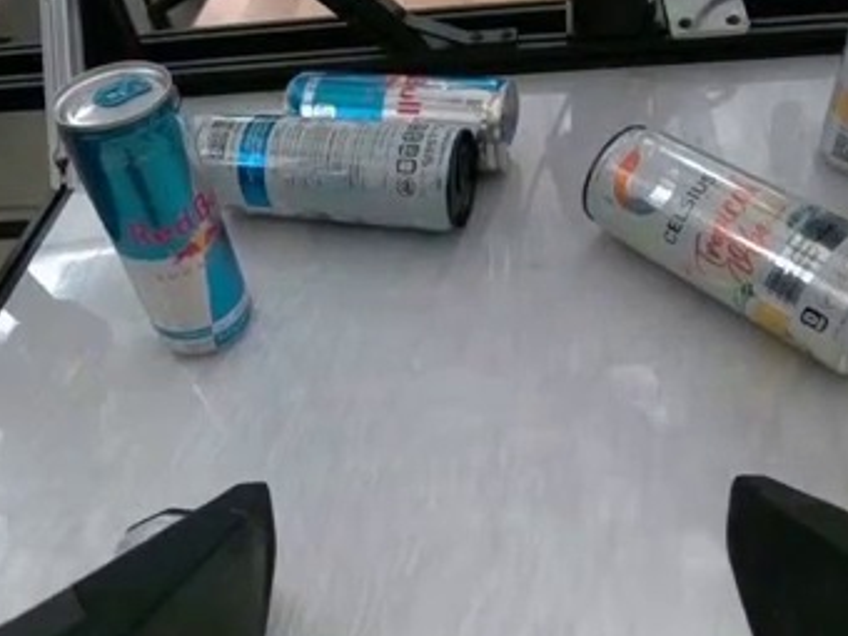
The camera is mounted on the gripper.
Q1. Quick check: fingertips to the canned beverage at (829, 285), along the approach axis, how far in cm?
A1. about 22.8 centimeters

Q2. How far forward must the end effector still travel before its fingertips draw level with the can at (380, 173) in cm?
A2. about 34.3 centimeters

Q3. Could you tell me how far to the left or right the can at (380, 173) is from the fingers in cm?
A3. left 3.4 centimeters

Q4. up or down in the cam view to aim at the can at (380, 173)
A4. up

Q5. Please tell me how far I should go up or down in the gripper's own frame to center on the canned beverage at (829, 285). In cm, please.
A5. down 2.1 centimeters

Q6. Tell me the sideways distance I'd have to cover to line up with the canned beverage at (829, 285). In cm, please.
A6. right 15.6 centimeters

